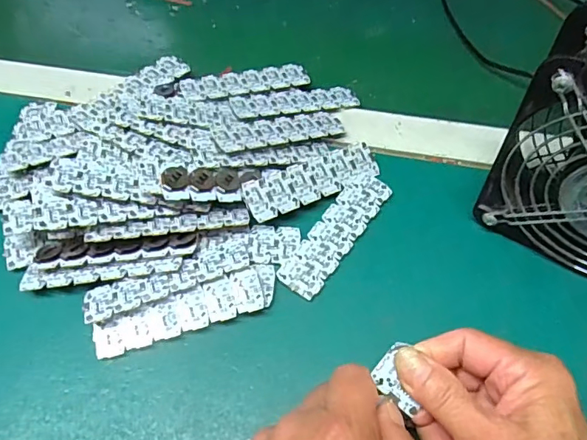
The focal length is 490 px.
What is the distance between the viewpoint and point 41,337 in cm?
31.9

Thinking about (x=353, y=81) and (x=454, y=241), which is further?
(x=353, y=81)

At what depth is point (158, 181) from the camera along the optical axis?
13.01 inches

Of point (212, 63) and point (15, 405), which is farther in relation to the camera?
point (212, 63)

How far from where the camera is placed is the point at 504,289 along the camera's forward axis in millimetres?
321

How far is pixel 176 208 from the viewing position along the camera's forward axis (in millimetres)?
342

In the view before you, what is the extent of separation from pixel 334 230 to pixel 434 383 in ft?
0.47

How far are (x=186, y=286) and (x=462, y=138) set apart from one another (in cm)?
24.1

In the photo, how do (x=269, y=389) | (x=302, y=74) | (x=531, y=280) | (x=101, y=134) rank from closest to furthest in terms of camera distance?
(x=269, y=389) < (x=531, y=280) < (x=101, y=134) < (x=302, y=74)

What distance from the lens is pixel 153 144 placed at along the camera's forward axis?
36.1 cm

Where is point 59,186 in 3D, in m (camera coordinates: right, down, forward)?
(-0.152, -0.022, 0.324)

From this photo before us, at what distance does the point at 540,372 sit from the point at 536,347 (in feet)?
0.32

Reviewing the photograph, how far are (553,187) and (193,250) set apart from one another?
0.23 metres

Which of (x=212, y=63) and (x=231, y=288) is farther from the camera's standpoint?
(x=212, y=63)

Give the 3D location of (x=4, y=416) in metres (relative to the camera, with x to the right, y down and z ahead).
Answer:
(-0.169, 0.115, 0.293)

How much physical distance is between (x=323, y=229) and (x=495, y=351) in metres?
0.15

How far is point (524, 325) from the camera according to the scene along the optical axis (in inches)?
12.15

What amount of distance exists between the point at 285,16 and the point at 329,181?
0.23 m

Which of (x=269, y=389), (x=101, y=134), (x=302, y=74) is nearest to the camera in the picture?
(x=269, y=389)

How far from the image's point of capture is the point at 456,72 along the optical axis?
0.45 meters

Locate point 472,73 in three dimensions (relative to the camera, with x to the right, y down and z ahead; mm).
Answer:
(162, -133, 446)

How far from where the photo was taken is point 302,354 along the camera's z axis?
0.30 meters

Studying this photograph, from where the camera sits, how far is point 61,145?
1.269 ft
